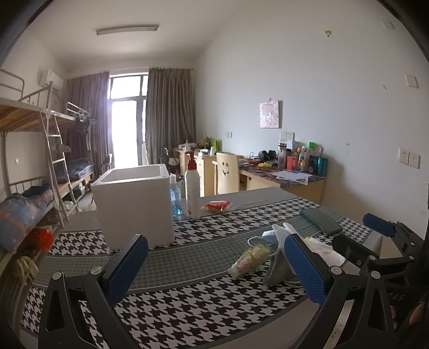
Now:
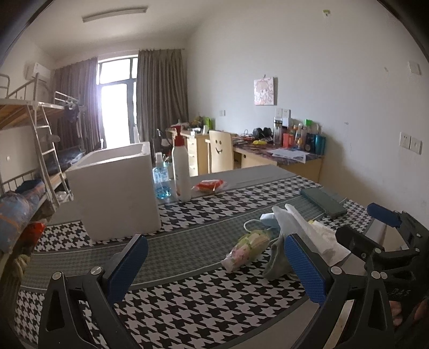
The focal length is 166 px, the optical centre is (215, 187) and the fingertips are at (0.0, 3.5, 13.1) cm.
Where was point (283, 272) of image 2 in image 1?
[281, 279]
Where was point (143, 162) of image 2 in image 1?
[162, 183]
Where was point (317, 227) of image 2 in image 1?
[313, 243]
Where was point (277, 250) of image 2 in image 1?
[275, 261]
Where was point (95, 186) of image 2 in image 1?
[117, 202]
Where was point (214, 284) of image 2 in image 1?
[220, 289]
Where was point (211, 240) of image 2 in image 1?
[219, 253]
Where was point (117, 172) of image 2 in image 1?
[137, 190]
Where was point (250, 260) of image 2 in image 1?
[252, 269]
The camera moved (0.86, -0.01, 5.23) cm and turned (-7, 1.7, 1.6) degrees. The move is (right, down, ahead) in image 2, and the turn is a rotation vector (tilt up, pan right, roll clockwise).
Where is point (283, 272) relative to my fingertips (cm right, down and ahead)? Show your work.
In image 1: (281, 279)
Lens distortion: too large to triangulate
Depth by eye ≈ 20.7 cm
Right of the camera ≈ 10.1 cm
Down from the camera ≈ 12.7 cm
From the fingertips = (right, down, depth) - fingertips = (10.1, 12.7, 20.7) - (0.0, 3.5, 13.1) = (10.1, 9.2, 7.6) cm
Between the fingers? no
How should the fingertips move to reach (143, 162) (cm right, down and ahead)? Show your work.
In image 1: (162, 183)
Lens distortion: too large to triangulate
Depth by eye ≈ 25.9 cm
Right of the camera ≈ -12.2 cm
Down from the camera ≈ -4.2 cm
From the fingertips = (right, down, depth) - fingertips = (-12.2, -4.2, 25.9) - (0.0, 3.5, 13.1) = (-12.2, -7.7, 12.8) cm
Between the fingers? no
